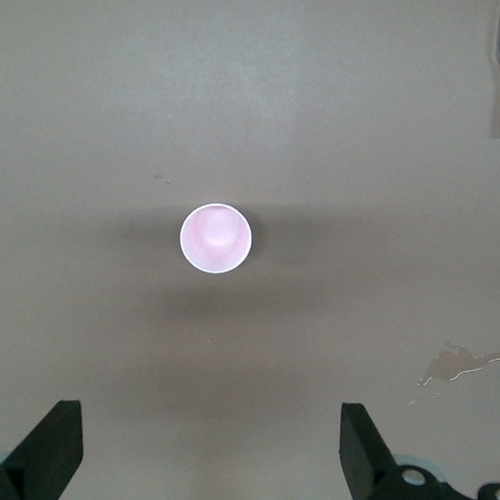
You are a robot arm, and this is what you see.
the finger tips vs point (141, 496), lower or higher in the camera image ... higher
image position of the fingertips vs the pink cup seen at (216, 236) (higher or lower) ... lower
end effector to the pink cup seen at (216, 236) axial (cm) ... 38.8
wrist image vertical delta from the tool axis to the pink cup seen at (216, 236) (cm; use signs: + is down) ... -4.1
